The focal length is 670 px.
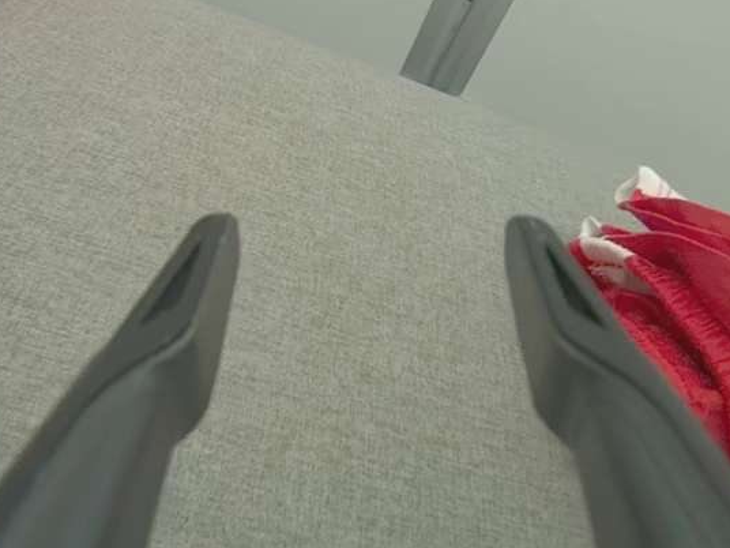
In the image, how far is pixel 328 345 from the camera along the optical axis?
0.743ft

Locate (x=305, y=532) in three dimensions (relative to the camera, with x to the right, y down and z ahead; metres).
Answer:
(-0.016, 0.068, 0.184)

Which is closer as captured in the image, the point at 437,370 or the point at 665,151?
the point at 437,370

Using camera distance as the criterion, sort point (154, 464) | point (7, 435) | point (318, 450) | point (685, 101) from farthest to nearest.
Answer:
point (685, 101) → point (318, 450) → point (7, 435) → point (154, 464)

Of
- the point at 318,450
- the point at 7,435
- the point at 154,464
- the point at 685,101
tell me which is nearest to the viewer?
the point at 154,464

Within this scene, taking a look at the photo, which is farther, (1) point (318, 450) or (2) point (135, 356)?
(1) point (318, 450)

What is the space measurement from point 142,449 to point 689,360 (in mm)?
206

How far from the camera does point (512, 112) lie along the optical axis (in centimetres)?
75.7

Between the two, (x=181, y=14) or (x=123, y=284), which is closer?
(x=123, y=284)

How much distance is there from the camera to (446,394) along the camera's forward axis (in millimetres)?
230

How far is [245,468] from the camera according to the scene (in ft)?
0.619

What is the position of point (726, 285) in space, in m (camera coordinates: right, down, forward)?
(0.120, 0.003, 0.222)

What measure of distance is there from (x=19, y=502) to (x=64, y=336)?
14.0cm

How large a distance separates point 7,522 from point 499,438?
185 mm

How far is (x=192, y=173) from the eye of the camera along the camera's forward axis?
0.849ft

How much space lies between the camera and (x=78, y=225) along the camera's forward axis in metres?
0.220

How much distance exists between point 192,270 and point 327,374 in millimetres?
129

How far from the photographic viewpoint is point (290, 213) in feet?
0.866

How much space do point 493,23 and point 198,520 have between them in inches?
24.88

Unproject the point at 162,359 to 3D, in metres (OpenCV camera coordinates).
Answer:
(-0.024, 0.010, 0.079)

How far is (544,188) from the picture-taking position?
361 millimetres

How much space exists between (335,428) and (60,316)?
8.9cm

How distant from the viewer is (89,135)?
25.1cm
